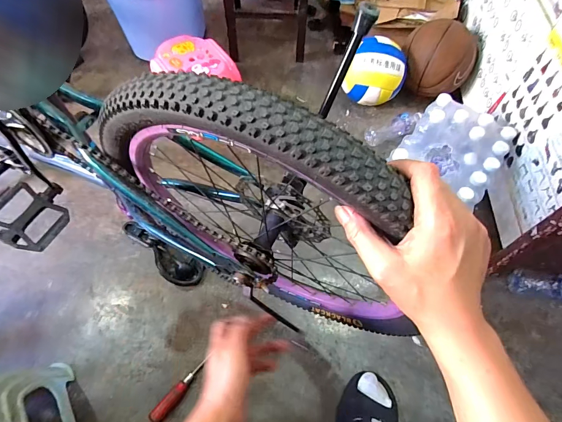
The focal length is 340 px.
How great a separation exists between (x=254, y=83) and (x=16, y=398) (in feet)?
3.623

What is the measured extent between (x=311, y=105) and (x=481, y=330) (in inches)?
40.96

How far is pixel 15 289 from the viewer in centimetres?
87.0

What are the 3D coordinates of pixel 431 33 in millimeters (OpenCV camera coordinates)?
(462, -542, 1035)

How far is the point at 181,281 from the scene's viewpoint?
0.844m

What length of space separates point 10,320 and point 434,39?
4.444 feet

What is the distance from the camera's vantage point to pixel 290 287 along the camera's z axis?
638mm

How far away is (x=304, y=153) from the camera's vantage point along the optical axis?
25.6 cm

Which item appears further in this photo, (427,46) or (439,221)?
(427,46)

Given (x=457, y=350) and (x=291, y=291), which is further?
(x=291, y=291)

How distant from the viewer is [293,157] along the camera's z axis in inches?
10.18

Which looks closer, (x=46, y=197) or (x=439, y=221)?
(x=439, y=221)

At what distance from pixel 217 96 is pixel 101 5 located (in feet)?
4.457

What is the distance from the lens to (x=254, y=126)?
0.260 metres

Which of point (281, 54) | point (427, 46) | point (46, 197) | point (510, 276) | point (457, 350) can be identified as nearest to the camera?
point (457, 350)

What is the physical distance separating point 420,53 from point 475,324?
1.028 m

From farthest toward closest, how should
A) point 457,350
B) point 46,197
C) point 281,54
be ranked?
point 281,54 → point 46,197 → point 457,350

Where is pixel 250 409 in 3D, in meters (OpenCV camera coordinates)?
(-0.061, 0.415, 0.724)

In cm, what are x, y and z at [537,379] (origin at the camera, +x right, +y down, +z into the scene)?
(58.3, 38.1, 75.9)

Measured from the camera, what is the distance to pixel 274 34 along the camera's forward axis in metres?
1.419

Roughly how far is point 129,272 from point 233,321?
20.40 inches

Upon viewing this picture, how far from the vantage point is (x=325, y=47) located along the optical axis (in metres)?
1.345

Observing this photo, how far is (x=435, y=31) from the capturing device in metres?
1.025
